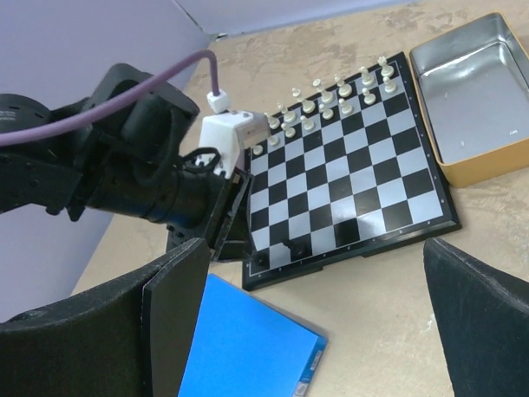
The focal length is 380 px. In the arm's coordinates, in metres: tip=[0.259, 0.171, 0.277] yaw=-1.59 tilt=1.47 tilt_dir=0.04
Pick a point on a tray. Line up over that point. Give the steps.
Tray: pixel (481, 90)
Where the gripper would land: (463, 356)
Error right in the picture ≈ 0.082 m
Error up in the picture ≈ 0.296 m
Picture right, in the arm's axes = (cos(yaw), sin(yaw)) = (cos(-1.59), sin(-1.59)) = (-0.019, -1.000)
Picture up, in the arm's axes = (-sin(yaw), cos(yaw)) = (1.000, -0.019)
Move = error right × picture right + error up × picture up = 0.082 × (-0.019, -1.000) + 0.296 × (1.000, -0.019) = (0.294, -0.088) m
New position = tip + move = (0.259, 0.171) + (0.294, -0.088) = (0.553, 0.083) m
Distance to move = √(0.294² + (-0.088)²) = 0.307 m
Lined up before the move (within 0.02 m)? 0.307 ≥ 0.02, so no
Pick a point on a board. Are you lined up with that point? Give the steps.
Board: pixel (351, 198)
Where the gripper would land: (463, 356)
Error right in the picture ≈ -0.093 m
Error up in the picture ≈ 0.189 m
Picture right, in the arm's axes = (cos(yaw), sin(yaw)) = (cos(-1.59), sin(-1.59)) = (-0.019, -1.000)
Picture up, in the arm's axes = (-sin(yaw), cos(yaw)) = (1.000, -0.019)
Move = error right × picture right + error up × picture up = -0.093 × (-0.019, -1.000) + 0.189 × (1.000, -0.019) = (0.191, 0.089) m
New position = tip + move = (0.259, 0.171) + (0.191, 0.089) = (0.450, 0.260) m
Distance to move = √(0.191² + 0.089²) = 0.211 m
Lined up (within 0.02 m)? 0.211 ≥ 0.02, so no
